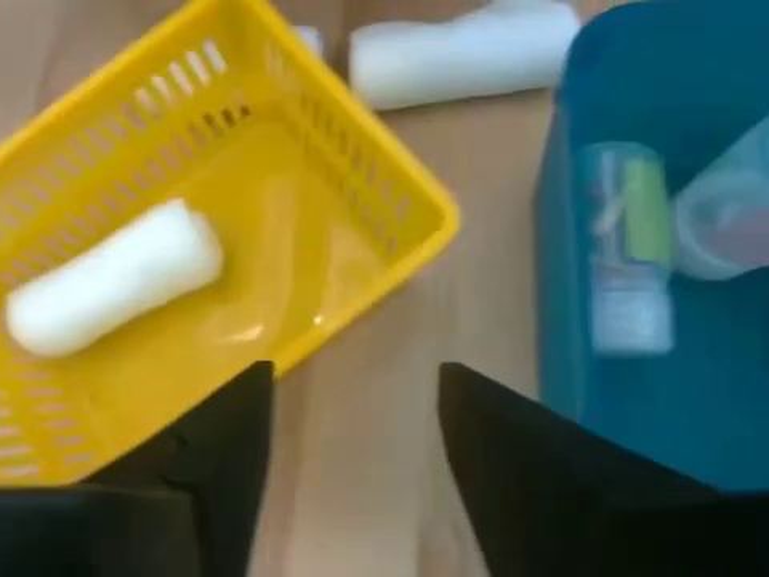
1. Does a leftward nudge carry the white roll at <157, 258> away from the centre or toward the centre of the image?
away from the centre
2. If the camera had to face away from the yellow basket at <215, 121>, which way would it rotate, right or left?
right
